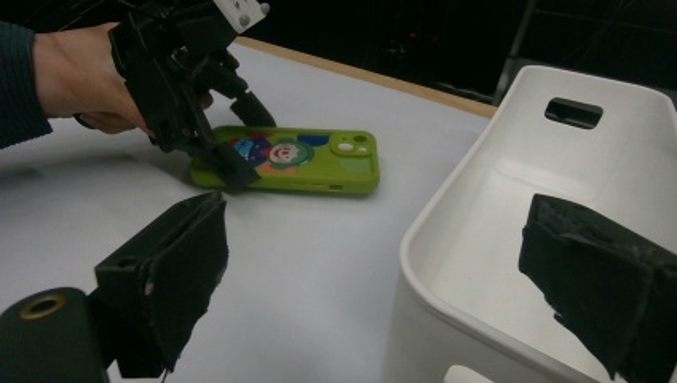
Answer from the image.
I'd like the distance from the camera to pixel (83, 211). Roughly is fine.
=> 255mm
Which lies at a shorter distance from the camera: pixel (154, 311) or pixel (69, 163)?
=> pixel (154, 311)
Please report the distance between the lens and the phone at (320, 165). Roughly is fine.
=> 284mm
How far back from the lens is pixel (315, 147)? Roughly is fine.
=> 301mm
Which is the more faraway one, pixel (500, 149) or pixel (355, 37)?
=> pixel (355, 37)
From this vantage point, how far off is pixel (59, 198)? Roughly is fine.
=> 265mm
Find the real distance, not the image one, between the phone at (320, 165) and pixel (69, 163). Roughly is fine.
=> 221mm
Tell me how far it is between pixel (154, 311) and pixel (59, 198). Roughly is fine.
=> 272mm
